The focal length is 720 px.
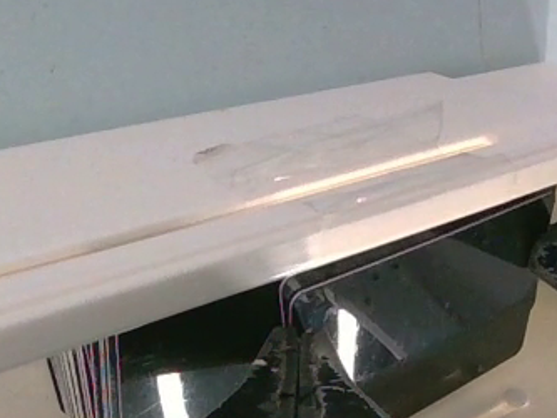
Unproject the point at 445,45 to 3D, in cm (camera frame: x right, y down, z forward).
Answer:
(4.5, -4.4, 19.5)

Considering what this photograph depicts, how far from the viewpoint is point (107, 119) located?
147 millimetres

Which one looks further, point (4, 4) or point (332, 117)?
point (332, 117)

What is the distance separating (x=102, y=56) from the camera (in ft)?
0.465

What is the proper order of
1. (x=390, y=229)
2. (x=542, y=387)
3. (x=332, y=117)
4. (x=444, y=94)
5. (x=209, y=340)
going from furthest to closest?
(x=542, y=387) → (x=444, y=94) → (x=332, y=117) → (x=209, y=340) → (x=390, y=229)

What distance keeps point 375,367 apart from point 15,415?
0.082 meters

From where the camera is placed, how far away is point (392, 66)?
186 mm

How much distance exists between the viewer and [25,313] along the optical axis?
83 millimetres

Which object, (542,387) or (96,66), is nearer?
(96,66)

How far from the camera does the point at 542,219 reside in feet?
0.607

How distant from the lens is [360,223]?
107 mm

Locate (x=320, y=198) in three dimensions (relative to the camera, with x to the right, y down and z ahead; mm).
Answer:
(7, -2, 115)

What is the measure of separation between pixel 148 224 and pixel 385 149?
0.051 m

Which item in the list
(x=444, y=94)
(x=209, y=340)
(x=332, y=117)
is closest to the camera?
(x=209, y=340)

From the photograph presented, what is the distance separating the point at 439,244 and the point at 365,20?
57 mm

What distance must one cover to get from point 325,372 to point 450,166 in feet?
0.143

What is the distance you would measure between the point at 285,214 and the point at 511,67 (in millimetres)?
134

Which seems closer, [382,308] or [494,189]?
[494,189]

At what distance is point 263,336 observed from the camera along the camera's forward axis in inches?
5.63

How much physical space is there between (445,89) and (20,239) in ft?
0.385

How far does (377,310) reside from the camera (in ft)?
0.522

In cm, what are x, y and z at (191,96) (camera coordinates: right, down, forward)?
(-1.8, -2.4, 15.6)

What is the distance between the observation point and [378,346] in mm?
164
